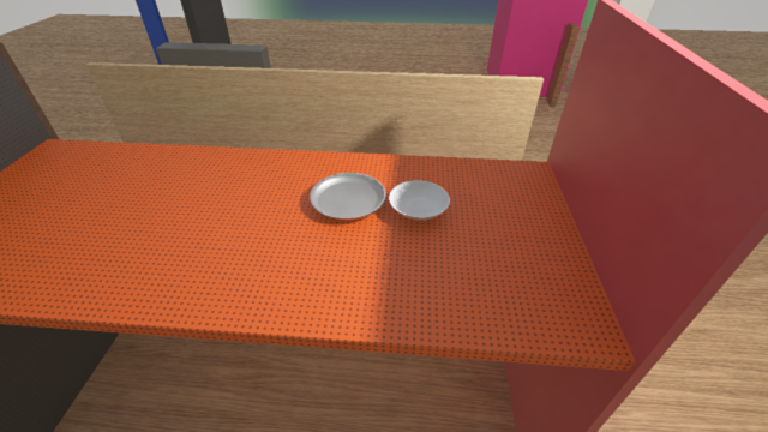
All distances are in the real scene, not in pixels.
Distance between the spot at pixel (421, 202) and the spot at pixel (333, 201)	21.3 centimetres
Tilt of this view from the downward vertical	50°
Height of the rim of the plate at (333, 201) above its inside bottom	1.7 centimetres
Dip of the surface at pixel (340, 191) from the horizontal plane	0°
